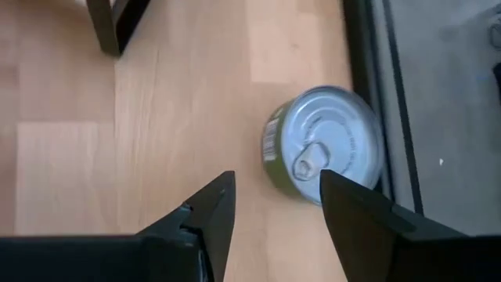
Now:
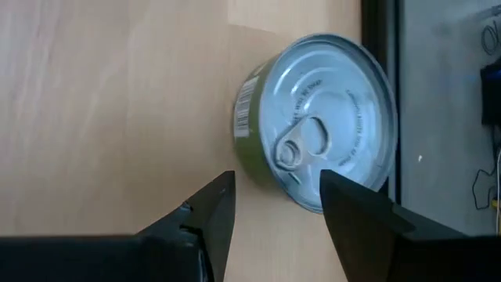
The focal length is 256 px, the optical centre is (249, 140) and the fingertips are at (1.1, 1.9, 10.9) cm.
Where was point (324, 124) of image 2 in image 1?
[326, 147]
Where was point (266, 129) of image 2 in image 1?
[286, 154]
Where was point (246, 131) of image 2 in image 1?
[273, 157]
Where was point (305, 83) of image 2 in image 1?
[311, 119]
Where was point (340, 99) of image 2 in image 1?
[336, 128]
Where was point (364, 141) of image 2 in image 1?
[357, 155]
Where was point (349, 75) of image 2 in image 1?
[341, 110]
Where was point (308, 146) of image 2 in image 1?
[316, 163]
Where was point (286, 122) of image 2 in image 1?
[300, 148]
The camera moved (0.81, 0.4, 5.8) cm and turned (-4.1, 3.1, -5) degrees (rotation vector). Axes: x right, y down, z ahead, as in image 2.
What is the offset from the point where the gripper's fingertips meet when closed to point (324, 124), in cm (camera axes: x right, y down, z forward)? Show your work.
In image 1: (326, 147)
Lens distortion: small
With the camera's turn undone = (326, 147) rotated by (4.1, -3.1, 5) degrees = (311, 135)
Shift in x = 311 - 324 = -13 px
Pixels from centre = 311 - 249 = 62 px
Depth = (focal length · move right - pixels from centre · move ahead) / shift = (256 · 0.81 - 62 · 5.8) / (-13) = (207.36 - 359.6) / (-13) = -152.24 / (-13) = 11.7 cm
Right of the camera = (x - centre x) · depth / focal length = (324 - 249) · 11.7 / 256 = 3.4 cm
Down from the camera = (y - centre y) · depth / focal length = (124 - 140) · 11.7 / 256 = -0.7 cm
From the fingertips = (right, down, depth) - fingertips = (3.4, -0.7, 11.7) - (1.1, 1.9, 10.9) = (2.3, -2.6, 0.8) cm
Between the fingers? no
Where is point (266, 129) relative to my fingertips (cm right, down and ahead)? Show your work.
In image 1: (286, 154)
Lens distortion: small
With the camera's turn undone = (286, 154) rotated by (4.1, -3.1, 5) degrees = (271, 138)
Shift in y = 138 - 129 = 9 px, too small to triangulate
Estimated depth ≈ 11.2 cm
Right of the camera = (x - centre x) · depth / focal length = (266 - 249) · 11.2 / 256 = 0.7 cm
Down from the camera = (y - centre y) · depth / focal length = (129 - 140) · 11.2 / 256 = -0.5 cm
From the fingertips = (right, down, depth) - fingertips = (0.7, -0.5, 11.2) - (1.1, 1.9, 10.9) = (-0.4, -2.4, 0.3) cm
Between the fingers? no
